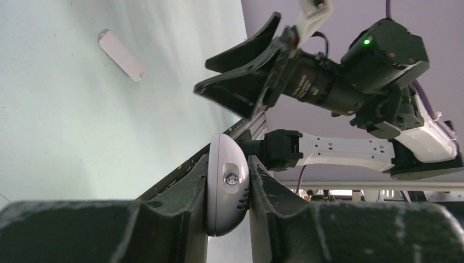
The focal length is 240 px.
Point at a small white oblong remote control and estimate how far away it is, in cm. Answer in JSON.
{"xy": [121, 55], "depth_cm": 28.0}
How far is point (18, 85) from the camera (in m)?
0.186
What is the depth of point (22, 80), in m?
0.189
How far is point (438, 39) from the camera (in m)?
0.601
